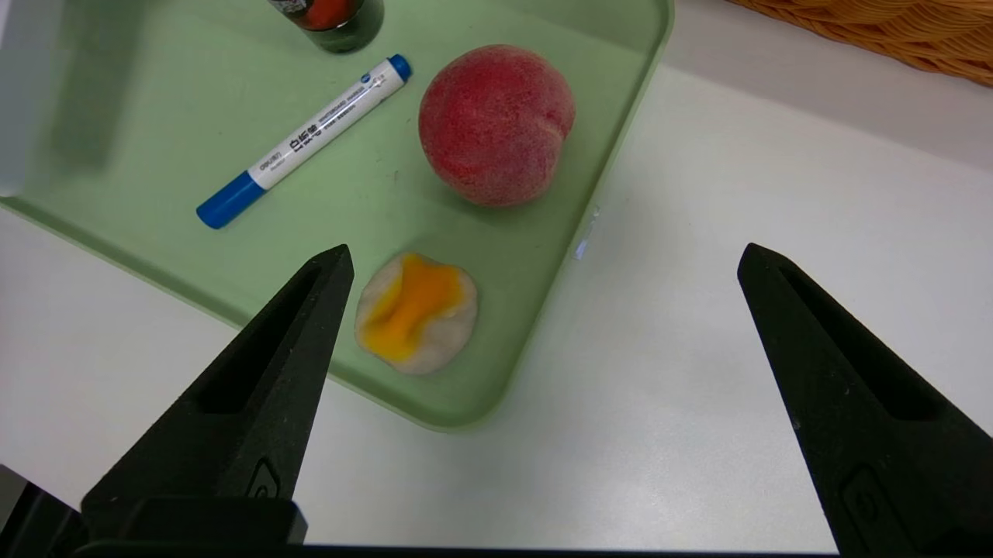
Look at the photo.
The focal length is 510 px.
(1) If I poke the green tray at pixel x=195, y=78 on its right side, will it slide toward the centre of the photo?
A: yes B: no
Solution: B
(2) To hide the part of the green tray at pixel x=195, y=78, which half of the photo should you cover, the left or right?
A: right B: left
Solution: B
